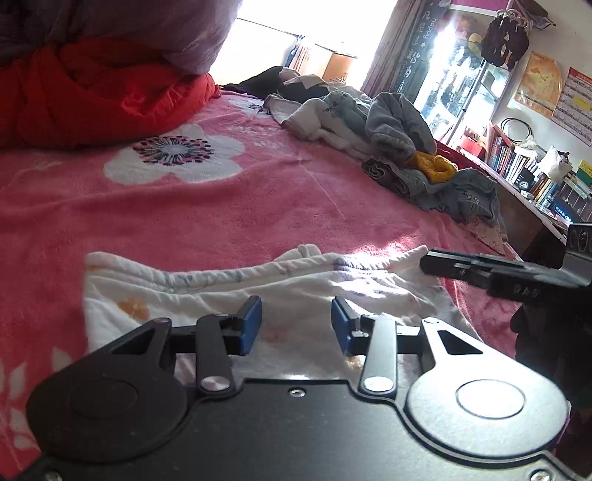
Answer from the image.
what depth is pixel [315, 435] at Around 0.045 m
If you measured straight from pixel [470, 39] to pixel [315, 435] with a ruler, what would you get? Around 2.379 m
In the actual world, pixel [477, 237] is how far from pixel [330, 120]? Around 0.429 m
